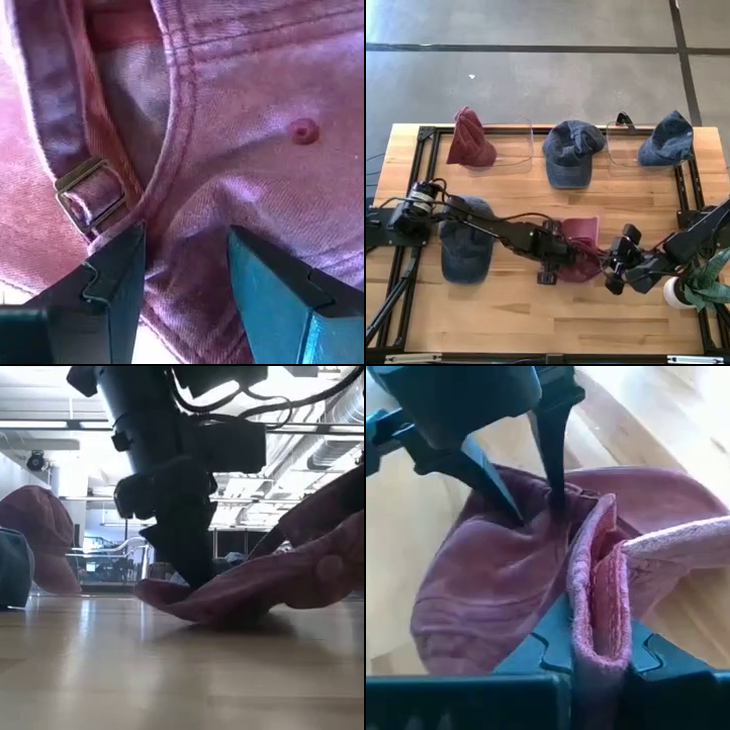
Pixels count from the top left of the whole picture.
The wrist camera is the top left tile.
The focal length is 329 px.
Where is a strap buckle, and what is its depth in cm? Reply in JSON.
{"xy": [90, 194], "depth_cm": 11.9}
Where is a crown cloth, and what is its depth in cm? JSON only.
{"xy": [186, 278], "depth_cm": 11.9}
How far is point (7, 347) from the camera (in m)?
0.035
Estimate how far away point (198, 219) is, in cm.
11.8
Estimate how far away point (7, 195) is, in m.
0.135
